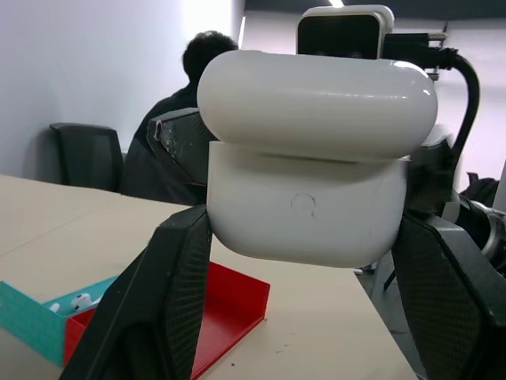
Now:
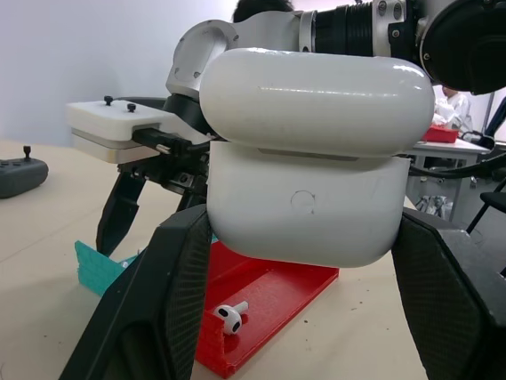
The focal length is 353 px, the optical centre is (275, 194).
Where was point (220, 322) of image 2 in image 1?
hidden
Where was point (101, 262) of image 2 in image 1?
[26, 304]
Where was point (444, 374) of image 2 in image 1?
on the gripper
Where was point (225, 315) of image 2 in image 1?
hidden
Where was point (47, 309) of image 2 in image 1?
out of view
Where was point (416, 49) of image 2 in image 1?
hidden
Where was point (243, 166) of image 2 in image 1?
moved
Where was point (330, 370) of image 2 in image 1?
out of view
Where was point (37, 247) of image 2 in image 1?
out of view
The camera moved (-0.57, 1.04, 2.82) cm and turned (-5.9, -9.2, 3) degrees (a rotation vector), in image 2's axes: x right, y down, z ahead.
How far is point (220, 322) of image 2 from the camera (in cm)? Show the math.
In image 1: hidden, so can't triangulate
Estimated depth ≈ 19.0 cm
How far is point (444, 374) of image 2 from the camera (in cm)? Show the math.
In image 1: it moves with the camera, so can't triangulate
Estimated depth ≈ 6.8 cm
